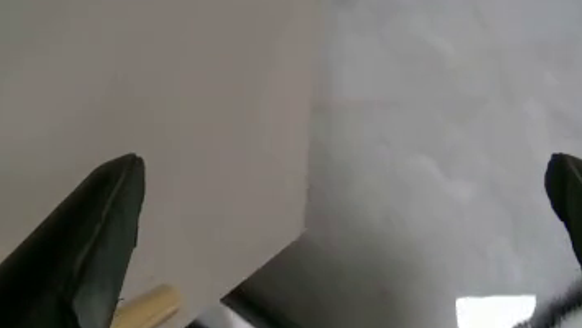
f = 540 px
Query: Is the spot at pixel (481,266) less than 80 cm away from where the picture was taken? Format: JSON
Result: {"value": true}
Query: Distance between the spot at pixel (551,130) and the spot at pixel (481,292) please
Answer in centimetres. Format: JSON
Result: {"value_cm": 22.5}
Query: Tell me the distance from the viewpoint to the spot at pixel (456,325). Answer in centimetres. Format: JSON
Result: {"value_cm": 68.4}
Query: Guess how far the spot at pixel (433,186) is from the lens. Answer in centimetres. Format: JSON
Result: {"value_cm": 69.5}
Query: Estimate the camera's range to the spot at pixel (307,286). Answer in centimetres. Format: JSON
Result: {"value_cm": 72.7}
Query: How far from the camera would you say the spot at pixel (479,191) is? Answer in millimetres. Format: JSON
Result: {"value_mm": 683}
